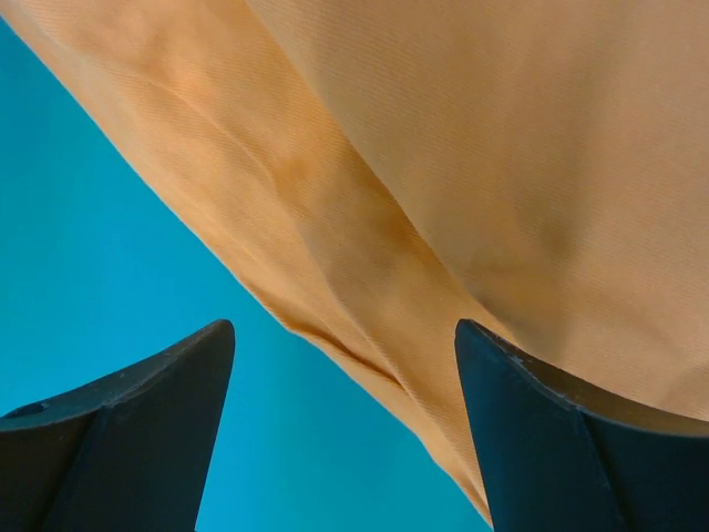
The distance from the camera to the point at (360, 160) is 15.5 cm.
The distance from the camera to the trousers located at (465, 166) is 14.2 cm.
The distance from the camera to the point at (353, 50) is 12.7 cm.
The distance from the camera to the point at (699, 151) is 13.0 cm.
The distance from the camera to the point at (548, 298) is 15.6 cm.
